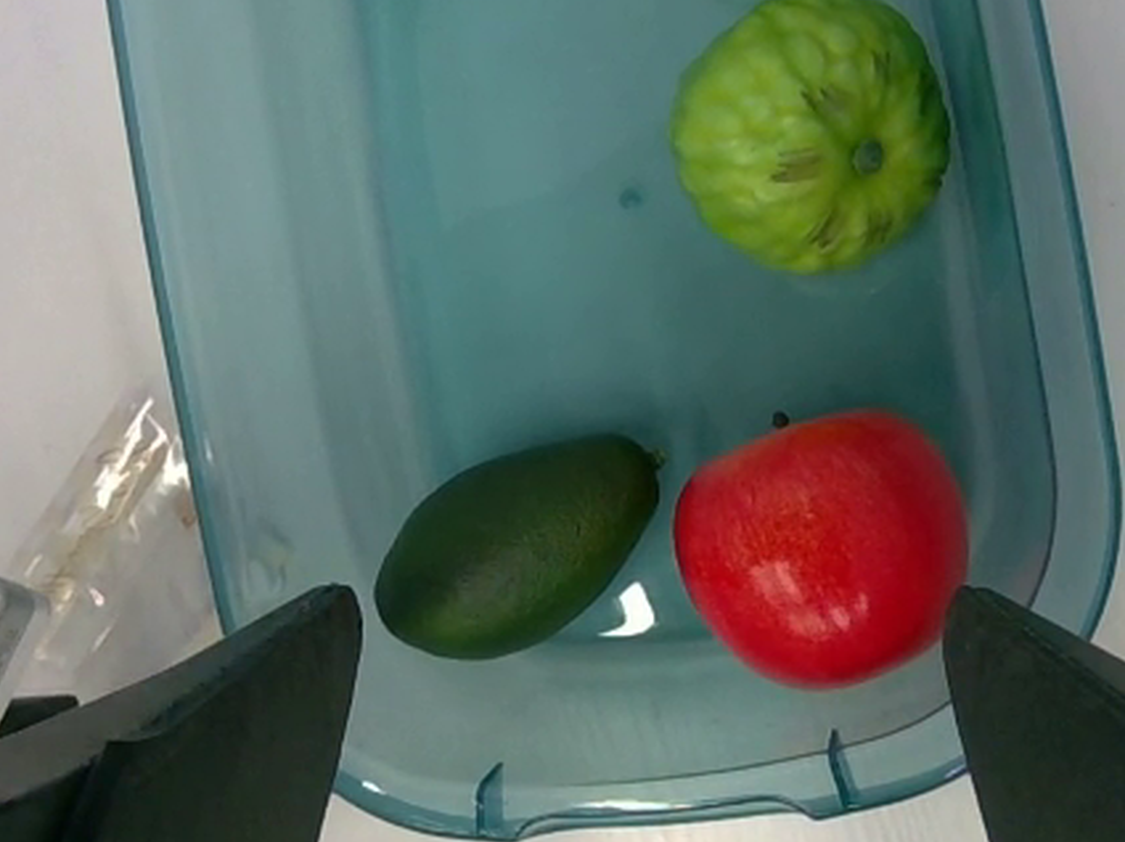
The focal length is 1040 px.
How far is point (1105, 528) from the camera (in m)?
0.235
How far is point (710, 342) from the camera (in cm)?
34.3
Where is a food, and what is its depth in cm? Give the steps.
Position in the image: (811, 120)
Endpoints: (707, 223), (922, 43)
Size in the image = sqrt((922 - 707)**2 + (223 - 43)**2) = 280 px
Physical size ~ 7.2 cm
Depth = focal length * physical size / size in the image = 1040 * 7.2 / 280 = 26.7 cm
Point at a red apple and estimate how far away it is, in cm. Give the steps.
Position in the image: (821, 533)
Endpoints: (703, 613), (956, 487)
Size in the image = sqrt((956 - 703)**2 + (613 - 487)**2) = 283 px
Physical size ~ 7.5 cm
Depth = focal length * physical size / size in the image = 1040 * 7.5 / 283 = 27.6 cm
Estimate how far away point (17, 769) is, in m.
0.084
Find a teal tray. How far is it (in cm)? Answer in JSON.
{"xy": [403, 48], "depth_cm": 37.1}
